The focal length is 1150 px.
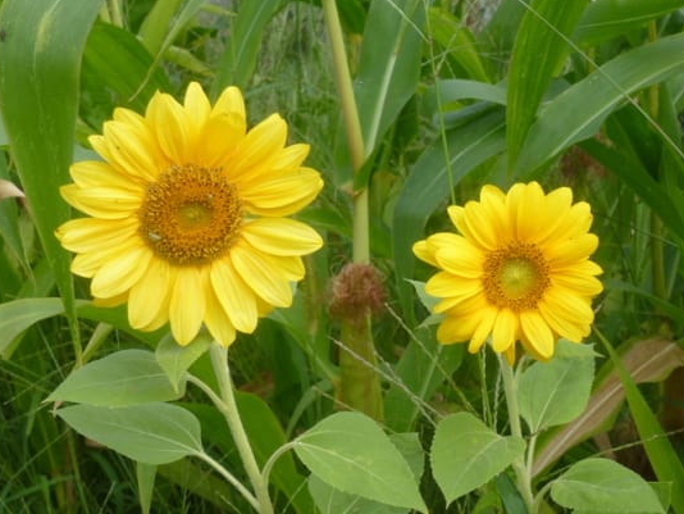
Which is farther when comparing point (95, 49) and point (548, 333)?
point (95, 49)

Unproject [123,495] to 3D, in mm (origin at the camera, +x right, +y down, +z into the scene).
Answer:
(-250, 272, 1308)

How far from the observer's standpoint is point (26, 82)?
2.55 ft

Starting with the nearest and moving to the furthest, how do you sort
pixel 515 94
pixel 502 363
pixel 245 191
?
pixel 245 191 → pixel 502 363 → pixel 515 94

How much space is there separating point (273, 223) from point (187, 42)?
4.73ft

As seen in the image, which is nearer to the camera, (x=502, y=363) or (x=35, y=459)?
(x=502, y=363)

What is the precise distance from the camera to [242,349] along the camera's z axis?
1401 millimetres

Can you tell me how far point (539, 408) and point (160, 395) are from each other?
0.31 m

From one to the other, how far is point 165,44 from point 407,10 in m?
0.27

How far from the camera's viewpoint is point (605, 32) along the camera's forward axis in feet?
3.75

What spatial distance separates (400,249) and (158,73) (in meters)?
0.32

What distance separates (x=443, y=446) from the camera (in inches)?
29.8

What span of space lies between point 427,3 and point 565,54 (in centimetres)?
13

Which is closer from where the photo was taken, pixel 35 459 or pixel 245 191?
pixel 245 191

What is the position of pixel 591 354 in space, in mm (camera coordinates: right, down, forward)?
(172, 67, 789)

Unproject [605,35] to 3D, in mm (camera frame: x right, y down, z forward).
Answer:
(264, -222, 1149)

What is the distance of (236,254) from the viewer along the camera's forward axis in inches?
26.5

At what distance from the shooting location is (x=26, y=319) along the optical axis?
3.00 feet

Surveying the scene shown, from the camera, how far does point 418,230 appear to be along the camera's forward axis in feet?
3.57

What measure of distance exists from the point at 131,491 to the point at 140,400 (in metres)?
0.68

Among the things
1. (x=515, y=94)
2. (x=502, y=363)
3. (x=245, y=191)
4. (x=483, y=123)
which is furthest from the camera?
(x=483, y=123)

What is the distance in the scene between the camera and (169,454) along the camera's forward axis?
0.78 m

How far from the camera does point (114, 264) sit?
0.65 m
